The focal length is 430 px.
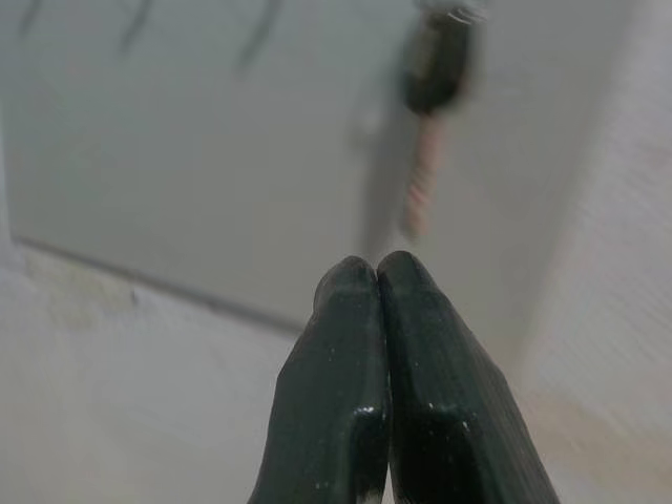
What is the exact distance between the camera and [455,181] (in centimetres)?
15.4

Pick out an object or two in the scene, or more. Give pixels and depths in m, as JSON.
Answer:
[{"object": "blurred key", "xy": [436, 54], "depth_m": 0.142}]

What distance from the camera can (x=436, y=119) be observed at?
149mm

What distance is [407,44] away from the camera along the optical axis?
14.5 centimetres

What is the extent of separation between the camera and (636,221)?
14.5 cm

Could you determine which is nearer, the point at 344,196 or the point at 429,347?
the point at 429,347

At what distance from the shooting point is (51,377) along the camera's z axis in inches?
10.29

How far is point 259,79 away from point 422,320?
0.437 feet

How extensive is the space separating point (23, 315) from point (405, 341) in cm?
27.4

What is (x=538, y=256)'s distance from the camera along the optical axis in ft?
0.51

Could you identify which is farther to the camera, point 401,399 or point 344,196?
point 344,196

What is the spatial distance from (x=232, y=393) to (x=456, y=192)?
15.2 cm

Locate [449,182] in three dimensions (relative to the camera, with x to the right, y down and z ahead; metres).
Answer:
(0.042, -0.024, 0.155)

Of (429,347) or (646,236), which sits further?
(646,236)

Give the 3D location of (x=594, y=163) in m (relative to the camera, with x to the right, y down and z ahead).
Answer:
(0.088, -0.028, 0.143)

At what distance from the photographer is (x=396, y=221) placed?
16.5 cm

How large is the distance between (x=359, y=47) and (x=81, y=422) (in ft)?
0.89

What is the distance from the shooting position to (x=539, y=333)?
0.17m
